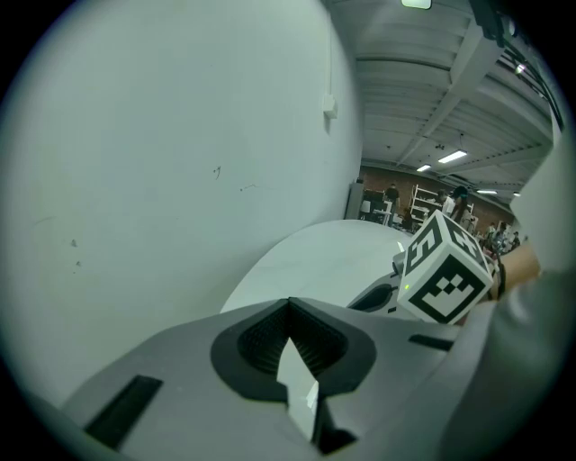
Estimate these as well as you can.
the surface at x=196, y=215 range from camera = 21 cm
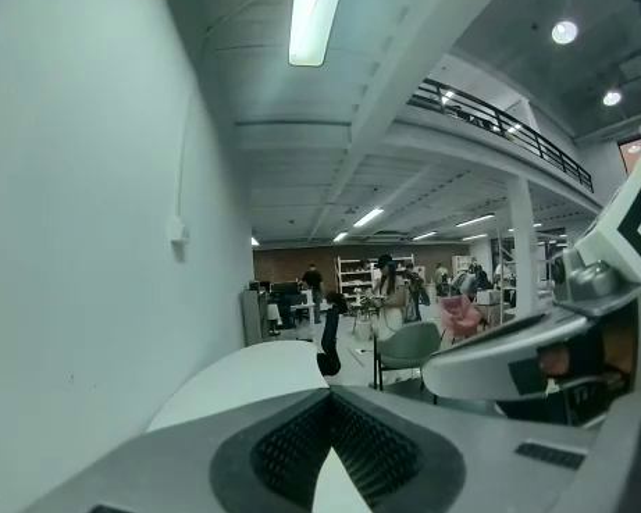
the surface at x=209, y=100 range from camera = 104 cm
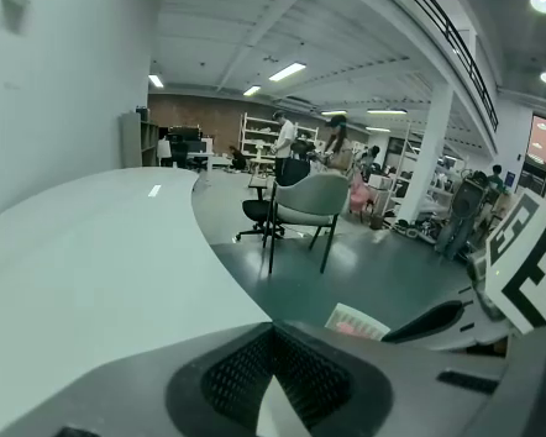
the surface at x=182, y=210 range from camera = 35 cm
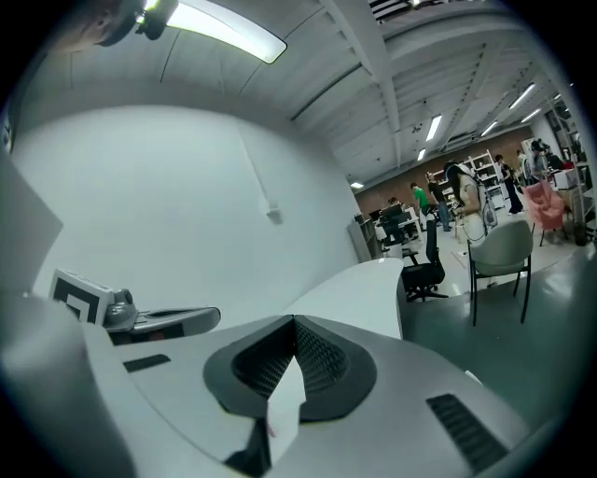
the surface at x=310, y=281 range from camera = 92 cm
